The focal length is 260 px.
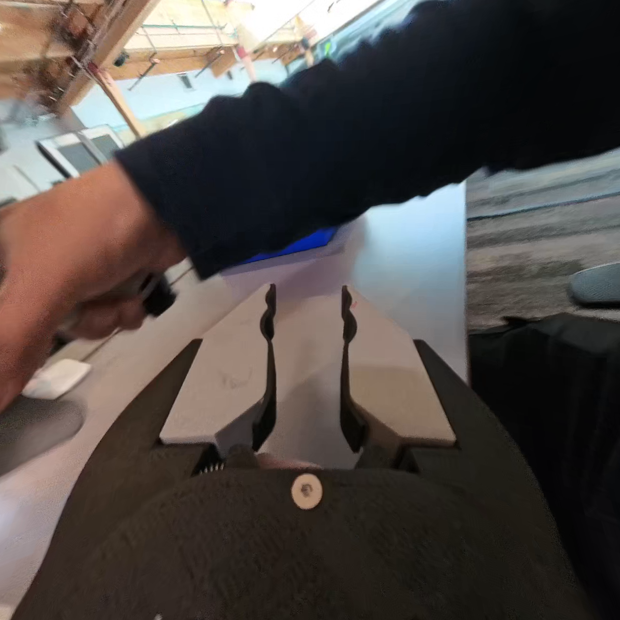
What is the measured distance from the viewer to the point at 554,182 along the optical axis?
165.4 centimetres

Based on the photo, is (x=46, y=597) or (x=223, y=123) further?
(x=223, y=123)

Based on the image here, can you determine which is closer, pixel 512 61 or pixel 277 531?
pixel 277 531

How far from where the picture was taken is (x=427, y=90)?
0.151 meters

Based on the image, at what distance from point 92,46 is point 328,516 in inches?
266.96

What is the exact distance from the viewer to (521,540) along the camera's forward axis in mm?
47

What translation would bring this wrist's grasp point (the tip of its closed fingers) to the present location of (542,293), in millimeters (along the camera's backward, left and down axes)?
(-926, -965, -53)

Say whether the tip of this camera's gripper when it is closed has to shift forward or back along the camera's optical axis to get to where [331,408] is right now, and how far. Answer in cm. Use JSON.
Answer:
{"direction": "forward", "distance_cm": 4.2}

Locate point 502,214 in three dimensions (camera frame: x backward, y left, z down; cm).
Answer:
(-161.8, -119.6, -59.4)

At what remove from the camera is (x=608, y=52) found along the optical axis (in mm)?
142

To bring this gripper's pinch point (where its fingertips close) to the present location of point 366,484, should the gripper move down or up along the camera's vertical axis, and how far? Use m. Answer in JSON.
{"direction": "down", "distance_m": 0.048}

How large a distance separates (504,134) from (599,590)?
324 millimetres

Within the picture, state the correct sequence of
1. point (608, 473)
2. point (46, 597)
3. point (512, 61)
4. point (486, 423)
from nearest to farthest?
point (46, 597) → point (486, 423) → point (512, 61) → point (608, 473)

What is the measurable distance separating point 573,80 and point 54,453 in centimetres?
54.4

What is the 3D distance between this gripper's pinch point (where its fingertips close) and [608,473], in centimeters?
30.7

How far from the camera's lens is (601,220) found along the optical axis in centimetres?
124.9

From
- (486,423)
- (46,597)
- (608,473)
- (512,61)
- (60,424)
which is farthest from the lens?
(608,473)

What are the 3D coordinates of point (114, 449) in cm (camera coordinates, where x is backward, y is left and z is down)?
(-6.0, 4.5, 3.2)

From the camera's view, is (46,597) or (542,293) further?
(542,293)

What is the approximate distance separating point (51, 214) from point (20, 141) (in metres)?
7.848

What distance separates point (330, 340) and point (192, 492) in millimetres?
206

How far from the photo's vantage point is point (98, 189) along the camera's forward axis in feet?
0.405

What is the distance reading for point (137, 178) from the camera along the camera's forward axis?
4.96 inches

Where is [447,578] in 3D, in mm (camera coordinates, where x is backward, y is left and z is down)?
(-40, -21, 41)

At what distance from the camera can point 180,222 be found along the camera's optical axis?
13.9 centimetres

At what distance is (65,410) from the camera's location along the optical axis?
131 millimetres

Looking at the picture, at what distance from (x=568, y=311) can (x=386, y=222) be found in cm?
104.2
